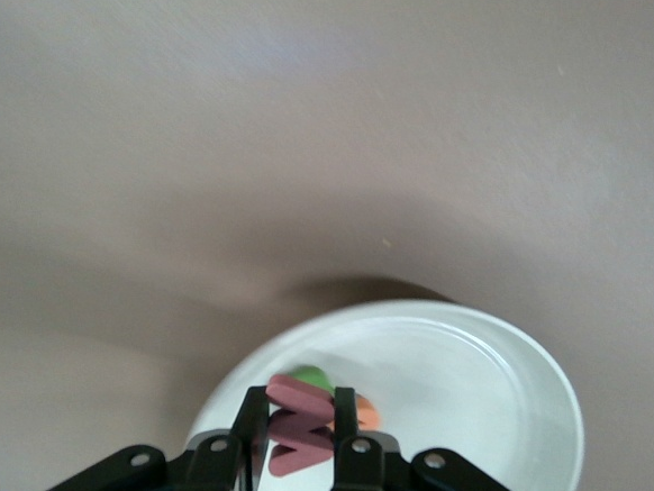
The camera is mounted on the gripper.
Prompt: how far between pixel (232, 274) and the beige plate located at (498, 435)
I need it in inches.
Response: Roughly 7 inches in a straight line.

Prompt: Of the two, the beige plate located at (498, 435) and pixel (335, 123), which is closest to the camera?
Response: Pixel (335, 123) is closest.

Prompt: Could you estimate how far pixel (232, 274) is from the camera, in inches?
Response: Around 8 inches.

Prompt: What's the range from the camera to pixel (155, 345), in inches?
Response: The camera is 8 inches from pixel (155, 345).

